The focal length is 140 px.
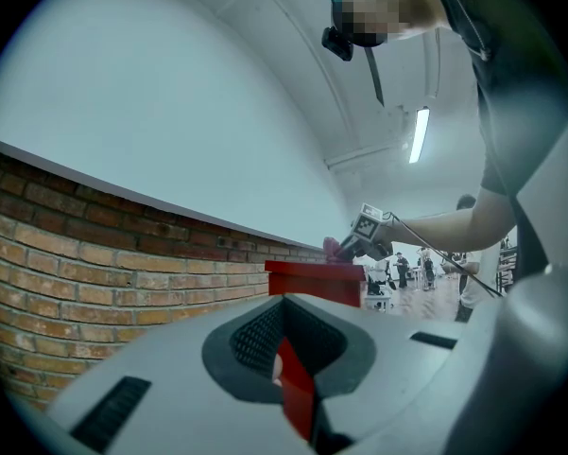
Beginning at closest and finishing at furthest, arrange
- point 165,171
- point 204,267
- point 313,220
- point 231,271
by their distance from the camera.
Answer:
point 165,171, point 204,267, point 231,271, point 313,220

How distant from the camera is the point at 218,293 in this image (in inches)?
21.51

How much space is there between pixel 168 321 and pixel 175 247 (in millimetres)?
259

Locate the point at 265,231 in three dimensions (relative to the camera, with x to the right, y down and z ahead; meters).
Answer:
(-0.091, 0.018, 0.680)

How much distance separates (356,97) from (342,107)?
0.27 metres

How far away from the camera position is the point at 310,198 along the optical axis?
1.27 m

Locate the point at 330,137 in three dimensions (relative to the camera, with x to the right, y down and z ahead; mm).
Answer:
(710, -1373, 1903)

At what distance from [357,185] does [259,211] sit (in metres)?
3.02

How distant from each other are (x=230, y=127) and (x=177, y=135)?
279mm

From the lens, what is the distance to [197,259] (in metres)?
0.50

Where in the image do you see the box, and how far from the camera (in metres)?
(315, 278), 0.242 metres

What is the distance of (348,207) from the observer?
306.7cm

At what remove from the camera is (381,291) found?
5.212ft

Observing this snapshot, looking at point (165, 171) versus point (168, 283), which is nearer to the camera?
point (165, 171)

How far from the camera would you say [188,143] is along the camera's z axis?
0.39m

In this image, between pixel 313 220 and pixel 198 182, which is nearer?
pixel 198 182

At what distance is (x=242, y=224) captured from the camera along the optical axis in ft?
1.86

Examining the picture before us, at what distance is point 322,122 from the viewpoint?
1.67 metres
